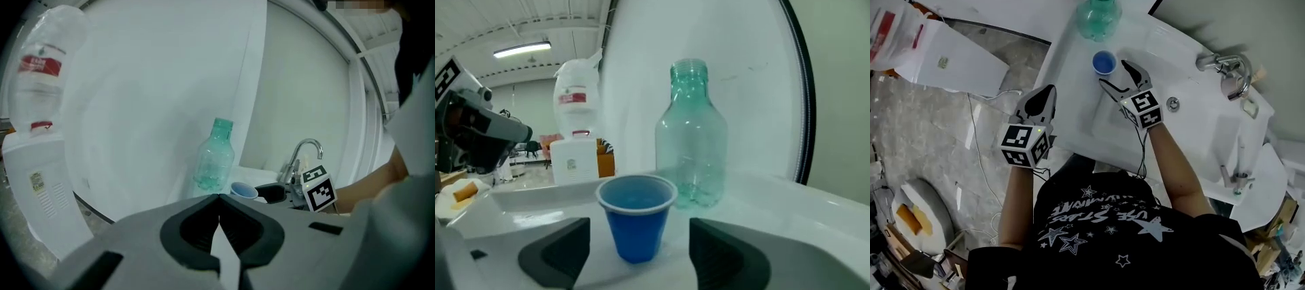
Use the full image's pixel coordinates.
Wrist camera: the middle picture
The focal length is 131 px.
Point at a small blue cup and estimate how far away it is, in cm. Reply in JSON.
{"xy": [638, 216], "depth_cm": 9.4}
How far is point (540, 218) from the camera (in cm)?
16.9
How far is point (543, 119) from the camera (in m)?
3.502
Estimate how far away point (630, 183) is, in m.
0.141
